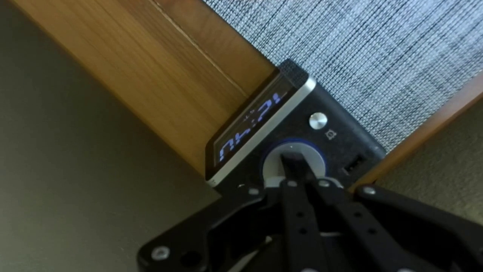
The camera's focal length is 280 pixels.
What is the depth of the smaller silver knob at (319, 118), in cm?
17.1
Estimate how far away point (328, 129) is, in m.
0.167
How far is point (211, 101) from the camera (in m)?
0.234
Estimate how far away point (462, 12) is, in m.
0.200
